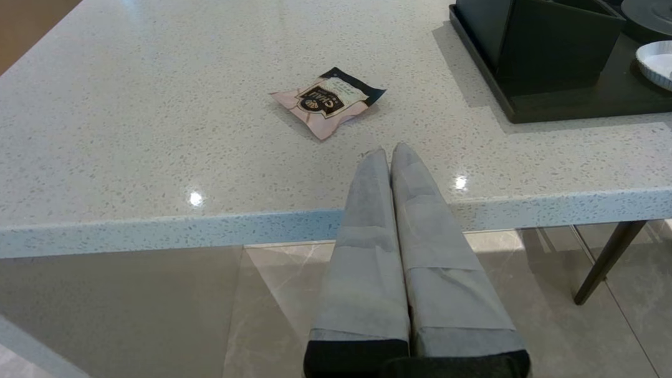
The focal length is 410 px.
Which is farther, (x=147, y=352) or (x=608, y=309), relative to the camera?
(x=608, y=309)

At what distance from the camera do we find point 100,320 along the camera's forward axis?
558mm

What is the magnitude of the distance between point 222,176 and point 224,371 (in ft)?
3.032

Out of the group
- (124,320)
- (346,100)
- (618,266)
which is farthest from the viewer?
(618,266)

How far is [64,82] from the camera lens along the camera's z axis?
451 mm

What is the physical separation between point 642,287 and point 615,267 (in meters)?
0.085

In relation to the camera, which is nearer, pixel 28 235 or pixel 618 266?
pixel 28 235

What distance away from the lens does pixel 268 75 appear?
0.446m

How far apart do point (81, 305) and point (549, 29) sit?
620 millimetres

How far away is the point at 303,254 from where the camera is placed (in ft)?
4.421

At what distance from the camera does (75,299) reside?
508 millimetres

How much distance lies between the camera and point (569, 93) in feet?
1.301

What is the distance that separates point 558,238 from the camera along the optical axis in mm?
1310

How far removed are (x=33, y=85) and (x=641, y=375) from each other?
4.584ft

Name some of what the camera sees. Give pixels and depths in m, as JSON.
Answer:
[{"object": "sachet", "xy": [329, 102], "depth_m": 0.386}]

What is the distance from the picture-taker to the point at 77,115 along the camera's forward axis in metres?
0.404

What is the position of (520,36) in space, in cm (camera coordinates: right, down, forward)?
(17.7, -14.7, 37.7)

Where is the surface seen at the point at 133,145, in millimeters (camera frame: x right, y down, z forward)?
(-182, -40, 369)
